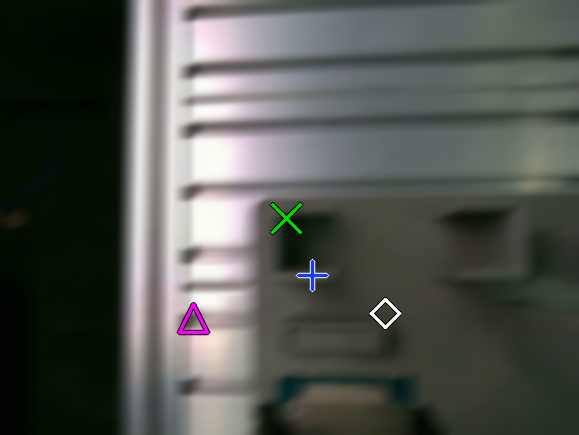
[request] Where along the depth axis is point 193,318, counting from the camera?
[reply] 264 mm
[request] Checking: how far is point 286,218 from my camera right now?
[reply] 256 mm
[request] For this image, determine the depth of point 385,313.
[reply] 257 mm
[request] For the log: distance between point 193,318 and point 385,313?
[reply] 116 mm
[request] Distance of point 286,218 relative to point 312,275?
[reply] 39 mm
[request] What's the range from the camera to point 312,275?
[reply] 239 mm
